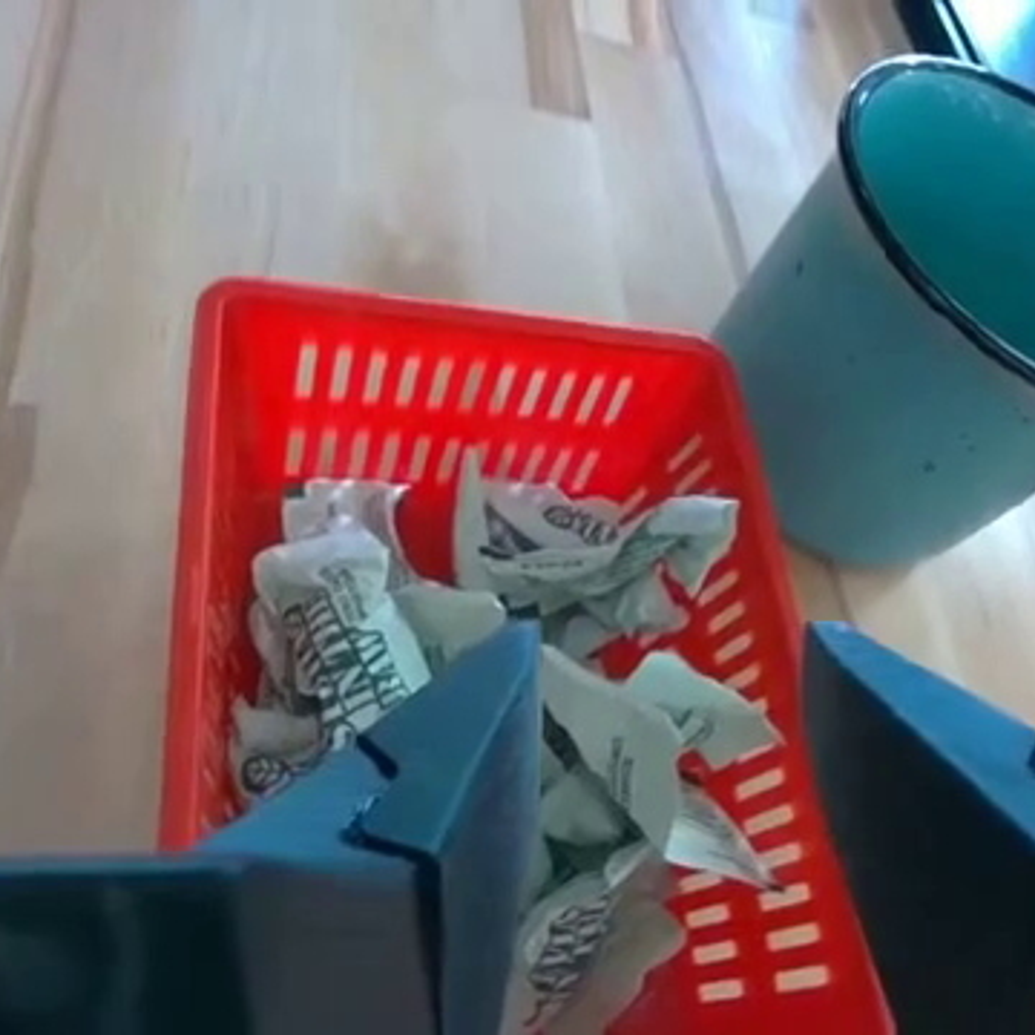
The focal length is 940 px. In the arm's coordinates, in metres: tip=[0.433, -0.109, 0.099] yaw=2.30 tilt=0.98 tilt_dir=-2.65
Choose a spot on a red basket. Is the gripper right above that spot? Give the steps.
Red basket: at (352, 386)
Where the gripper would land: (485, 871)
Gap right in the picture ≈ -0.045 m
Gap up in the picture ≈ 0.087 m
Picture right, in the arm's axes = (cos(yaw), sin(yaw)) = (cos(2.30), sin(2.30)) = (-0.666, 0.746)
Picture up, in the arm's axes = (-sin(yaw), cos(yaw)) = (-0.746, -0.666)
Move = gap right · picture right + gap up · picture up = -0.045 · (-0.666, 0.746) + 0.087 · (-0.746, -0.666) = (-0.035, -0.092) m
New position = tip + move = (0.433, -0.109) + (-0.035, -0.092) = (0.398, -0.201) m
Length of the move = √((-0.035)² + (-0.092)²) = 0.098 m
Lined up (within 0.02 m)? 0.098 ≥ 0.02, so no
